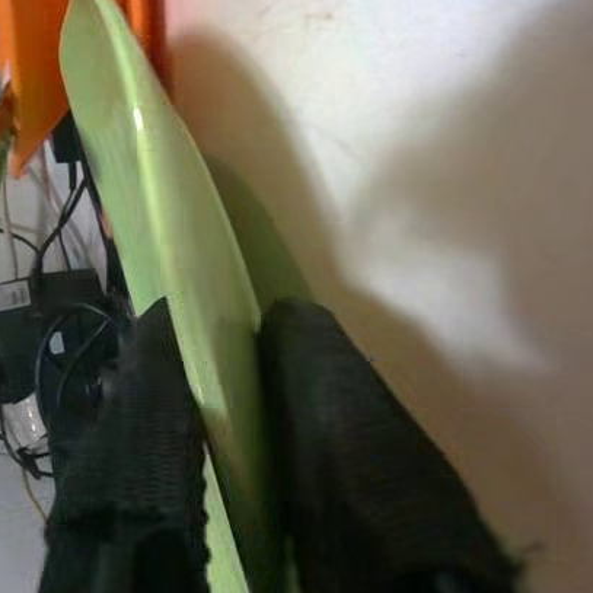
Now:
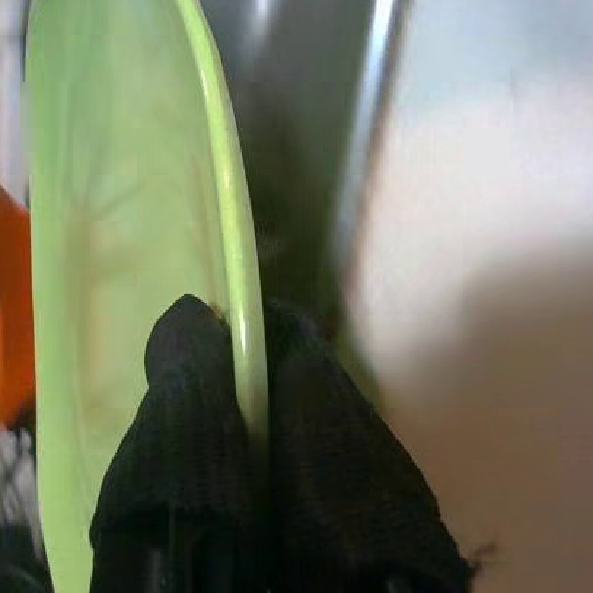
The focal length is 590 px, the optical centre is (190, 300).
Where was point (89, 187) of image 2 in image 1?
out of view
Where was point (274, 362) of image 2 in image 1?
on the gripper
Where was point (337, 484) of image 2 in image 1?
on the gripper
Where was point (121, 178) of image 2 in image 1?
out of view
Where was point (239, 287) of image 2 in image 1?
moved
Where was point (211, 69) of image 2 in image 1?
moved
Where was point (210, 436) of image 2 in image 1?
on the gripper
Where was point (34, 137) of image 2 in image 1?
out of view
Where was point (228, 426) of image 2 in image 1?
on the gripper
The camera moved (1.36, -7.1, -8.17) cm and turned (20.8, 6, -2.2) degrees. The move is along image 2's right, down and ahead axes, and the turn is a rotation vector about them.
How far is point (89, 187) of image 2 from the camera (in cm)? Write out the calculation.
Same point in image 1: out of view, so can't triangulate
Depth by eye ≈ 20.4 cm
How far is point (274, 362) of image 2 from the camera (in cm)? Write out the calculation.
Same point in image 1: it moves with the camera, so can't triangulate
Depth by eye ≈ 7.4 cm
